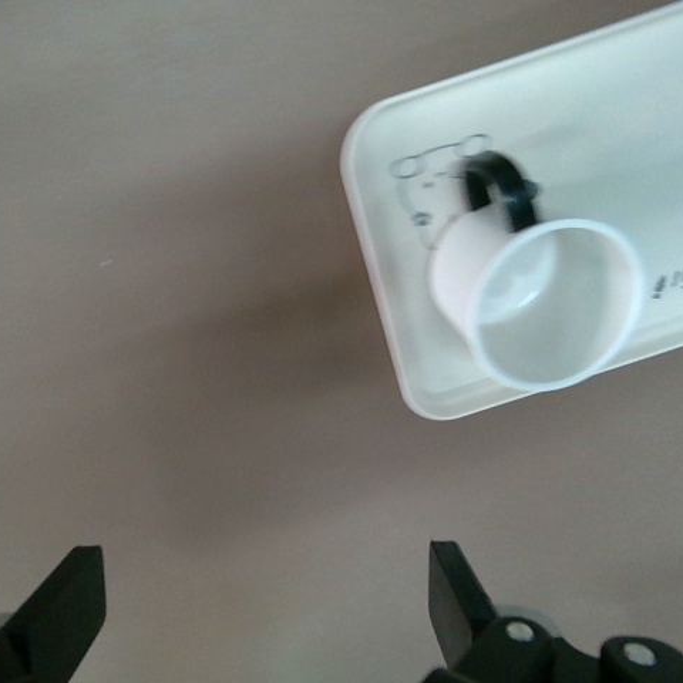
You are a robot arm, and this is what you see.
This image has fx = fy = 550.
Drag the white cup horizontally toward the nearest side edge of the frame. Which of its sides is at the back, right or left? Format: JSON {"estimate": "left"}
Which direction, right or left, in the camera's frame, would you tell someone to slide the gripper so it sits level with the white cup side to side? Format: JSON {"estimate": "right"}
